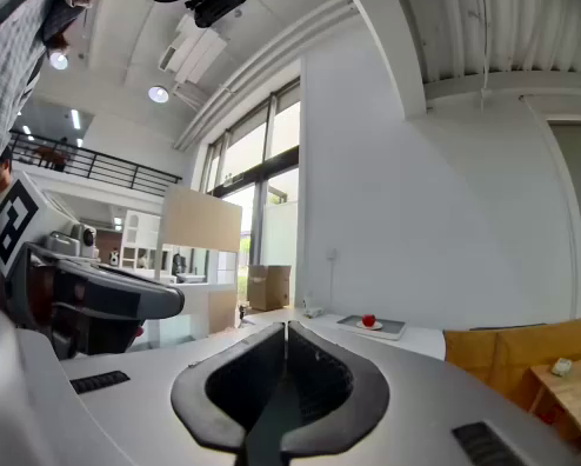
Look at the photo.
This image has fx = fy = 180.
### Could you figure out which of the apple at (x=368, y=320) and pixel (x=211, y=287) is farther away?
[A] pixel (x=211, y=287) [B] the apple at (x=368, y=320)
[A] pixel (x=211, y=287)

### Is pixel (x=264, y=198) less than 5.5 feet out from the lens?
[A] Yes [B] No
[B] No

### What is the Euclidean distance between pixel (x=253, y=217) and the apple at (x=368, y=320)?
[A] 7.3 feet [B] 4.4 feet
[A] 7.3 feet

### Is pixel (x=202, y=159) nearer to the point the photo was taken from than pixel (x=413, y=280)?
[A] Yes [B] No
[B] No

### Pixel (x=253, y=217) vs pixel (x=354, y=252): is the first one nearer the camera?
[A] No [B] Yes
[A] No

